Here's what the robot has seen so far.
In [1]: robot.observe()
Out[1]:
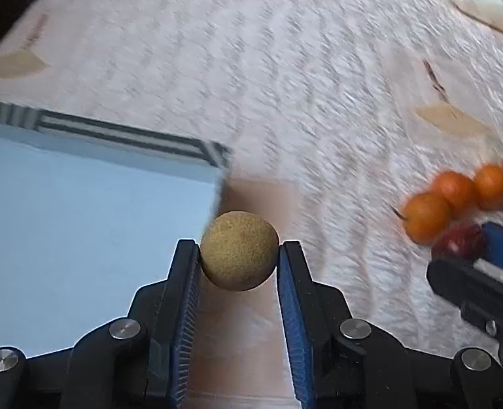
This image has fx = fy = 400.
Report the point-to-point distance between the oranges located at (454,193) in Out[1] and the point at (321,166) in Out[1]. 9.3 cm
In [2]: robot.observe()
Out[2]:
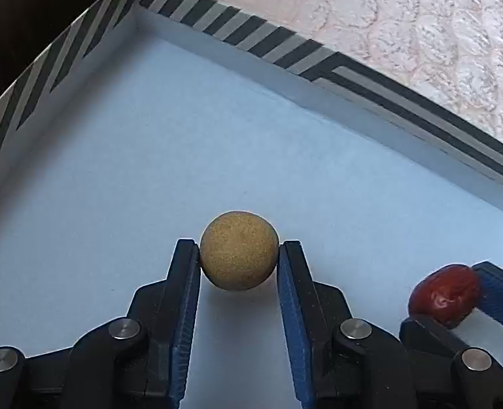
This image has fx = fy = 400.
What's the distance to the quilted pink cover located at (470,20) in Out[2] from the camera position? 22.3 cm
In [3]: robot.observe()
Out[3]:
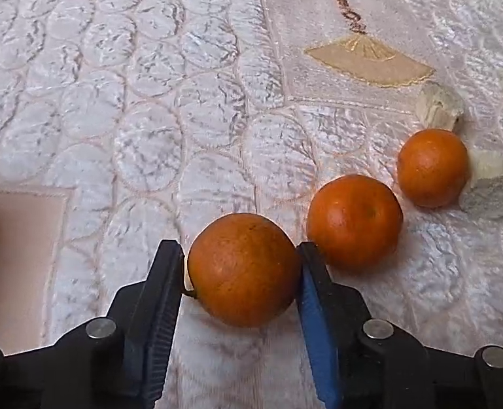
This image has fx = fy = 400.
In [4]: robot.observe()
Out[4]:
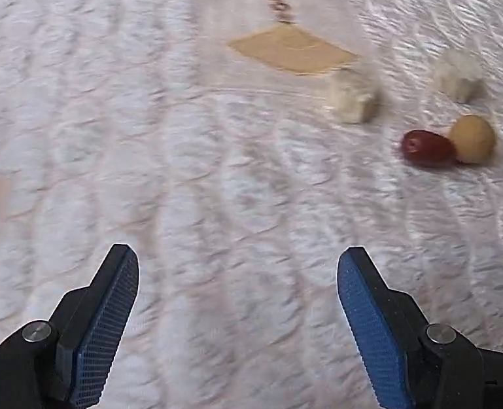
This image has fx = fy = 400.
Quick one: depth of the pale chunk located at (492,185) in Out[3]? 14.7 cm
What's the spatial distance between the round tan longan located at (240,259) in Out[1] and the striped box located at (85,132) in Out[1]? 16.6 cm
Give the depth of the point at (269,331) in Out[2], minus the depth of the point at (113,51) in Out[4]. -6.8 cm
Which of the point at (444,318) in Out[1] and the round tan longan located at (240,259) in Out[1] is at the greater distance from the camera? the point at (444,318) in Out[1]
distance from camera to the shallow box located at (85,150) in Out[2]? 15.7 cm
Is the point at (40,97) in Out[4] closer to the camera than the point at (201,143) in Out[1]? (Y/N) Y
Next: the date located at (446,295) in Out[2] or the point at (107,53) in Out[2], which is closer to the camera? the date located at (446,295) in Out[2]
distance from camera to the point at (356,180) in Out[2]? 16.6 cm
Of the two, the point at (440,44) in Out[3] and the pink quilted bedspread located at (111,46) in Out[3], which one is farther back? the point at (440,44) in Out[3]
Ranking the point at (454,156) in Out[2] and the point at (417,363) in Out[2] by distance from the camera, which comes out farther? the point at (454,156) in Out[2]
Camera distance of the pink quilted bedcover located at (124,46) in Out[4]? 21.1 cm
